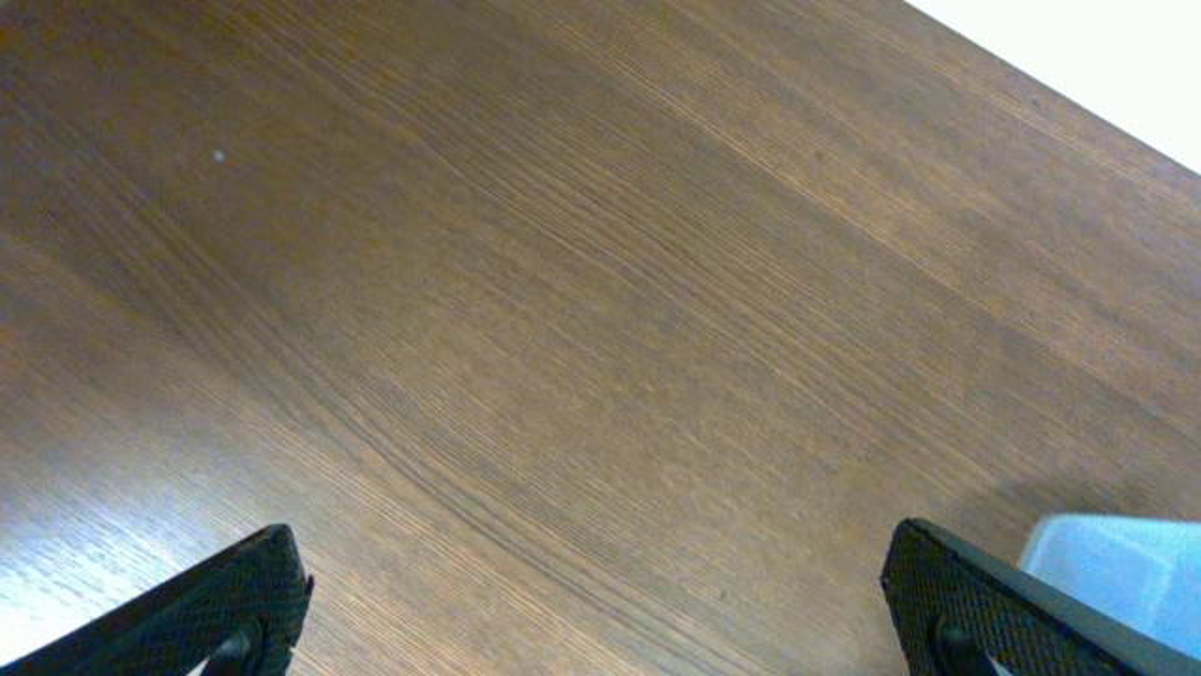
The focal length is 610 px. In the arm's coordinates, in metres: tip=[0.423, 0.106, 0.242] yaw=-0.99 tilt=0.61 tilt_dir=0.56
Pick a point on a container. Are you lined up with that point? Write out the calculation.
Container: pixel (1117, 562)
Where the gripper would land if lowered straight down: (592, 466)
Error right in the picture ≈ 0.294 m
Error up in the picture ≈ -0.051 m
Picture right, in the arm's axes = (cos(yaw), sin(yaw)) = (cos(-0.99), sin(-0.99)) = (0.549, -0.836)
Picture up, in the arm's axes = (-sin(yaw), cos(yaw)) = (0.836, 0.549)
Move = error right × picture right + error up × picture up = 0.294 × (0.549, -0.836) + (-0.051) × (0.836, 0.549) = (0.119, -0.274) m
New position = tip + move = (0.423, 0.106) + (0.119, -0.274) = (0.542, -0.168) m
Distance to move = √(0.119² + (-0.274)²) = 0.299 m
Lined up (within 0.02 m)? 0.299 ≥ 0.02, so no
